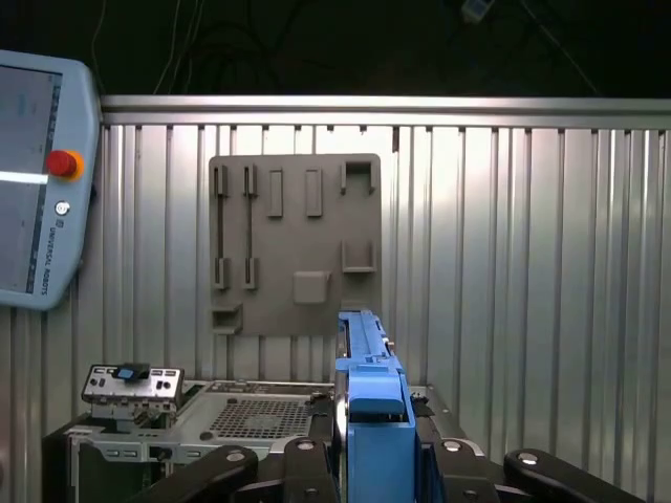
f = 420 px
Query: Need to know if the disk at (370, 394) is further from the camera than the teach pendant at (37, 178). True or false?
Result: false
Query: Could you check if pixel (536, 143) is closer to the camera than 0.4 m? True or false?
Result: false
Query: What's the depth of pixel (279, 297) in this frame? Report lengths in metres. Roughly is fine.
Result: 0.50 m, roughly.
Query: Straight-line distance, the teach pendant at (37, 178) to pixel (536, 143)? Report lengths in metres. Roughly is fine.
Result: I get 0.59 m.
